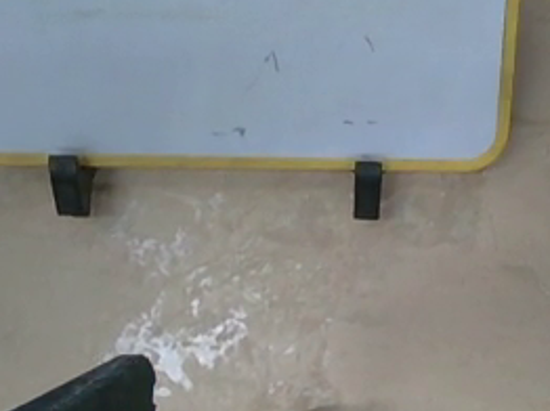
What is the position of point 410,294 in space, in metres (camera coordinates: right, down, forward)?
(0.070, 0.047, 0.421)

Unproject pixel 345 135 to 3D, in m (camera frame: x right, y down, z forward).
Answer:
(0.035, -0.034, 0.402)

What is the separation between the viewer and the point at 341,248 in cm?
43.0

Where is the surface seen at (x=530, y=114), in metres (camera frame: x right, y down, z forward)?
(0.136, -0.049, 0.423)

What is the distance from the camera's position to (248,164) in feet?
1.366

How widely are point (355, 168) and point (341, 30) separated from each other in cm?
6.6

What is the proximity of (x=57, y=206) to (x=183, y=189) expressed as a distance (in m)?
0.062

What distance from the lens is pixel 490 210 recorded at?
42.0cm

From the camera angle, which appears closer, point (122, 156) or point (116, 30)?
point (116, 30)

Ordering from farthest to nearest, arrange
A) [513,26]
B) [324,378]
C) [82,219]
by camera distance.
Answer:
[82,219] > [324,378] > [513,26]

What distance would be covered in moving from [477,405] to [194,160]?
0.190 metres

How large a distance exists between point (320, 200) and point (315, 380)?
94 mm

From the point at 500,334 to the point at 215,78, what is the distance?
0.629 feet

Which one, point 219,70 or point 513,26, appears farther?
point 219,70

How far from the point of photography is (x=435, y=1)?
14.47 inches

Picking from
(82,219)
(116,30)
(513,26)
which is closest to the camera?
(513,26)

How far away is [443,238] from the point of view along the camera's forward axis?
16.63 inches

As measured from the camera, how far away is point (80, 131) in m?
0.421

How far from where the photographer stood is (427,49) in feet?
1.240

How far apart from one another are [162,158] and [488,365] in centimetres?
19.5

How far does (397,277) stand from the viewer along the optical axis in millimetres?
423

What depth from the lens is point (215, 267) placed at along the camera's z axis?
0.439 meters

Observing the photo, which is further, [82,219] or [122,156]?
[82,219]
